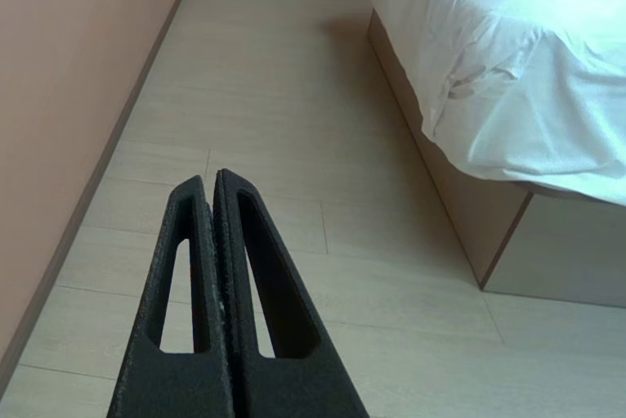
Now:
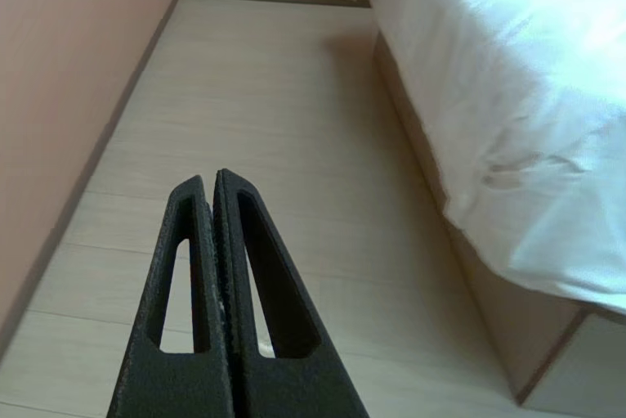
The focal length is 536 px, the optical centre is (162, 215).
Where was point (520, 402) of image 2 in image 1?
[482, 286]
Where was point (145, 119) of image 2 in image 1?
[165, 85]
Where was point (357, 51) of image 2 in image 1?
[353, 33]
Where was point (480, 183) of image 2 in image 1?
[445, 98]
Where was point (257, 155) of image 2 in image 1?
[265, 113]
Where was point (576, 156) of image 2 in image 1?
[510, 67]
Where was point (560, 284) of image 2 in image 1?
[504, 170]
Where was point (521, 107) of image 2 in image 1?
[473, 35]
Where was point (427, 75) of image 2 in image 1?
[409, 31]
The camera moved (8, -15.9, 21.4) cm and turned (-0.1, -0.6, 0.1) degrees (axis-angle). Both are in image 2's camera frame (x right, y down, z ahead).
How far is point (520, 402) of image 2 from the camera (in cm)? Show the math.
Same point in image 1: (482, 286)
Lens distortion: small
With the camera's turn undone = (482, 286) rotated by (0.1, 0.6, -0.1) degrees = (490, 285)
Disparity in y = 285 - 402 = -117 px
Pixels from centre = 285 - 215 = 70 px
Depth = (focal length * move down - pixels from centre * move ahead) / disparity = (536 * (-15.9) - 70 * 21.4) / (-117) = (-8522.4 - 1498) / (-117) = -10020.4 / (-117) = 85.6 cm
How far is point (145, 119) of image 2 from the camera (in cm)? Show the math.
Same point in image 1: (165, 85)
Lens distortion: small
With the camera's turn undone = (165, 85) rotated by (0.1, 0.6, -0.1) degrees = (170, 84)
Disparity in y = 84 - 119 = -35 px
Pixels from centre = 84 - 215 = -131 px
Depth = (focal length * move down - pixels from centre * move ahead) / disparity = (536 * (-15.9) - (-131) * 21.4) / (-35) = (-8522.4 - (-2803.4)) / (-35) = -5719 / (-35) = 163.4 cm
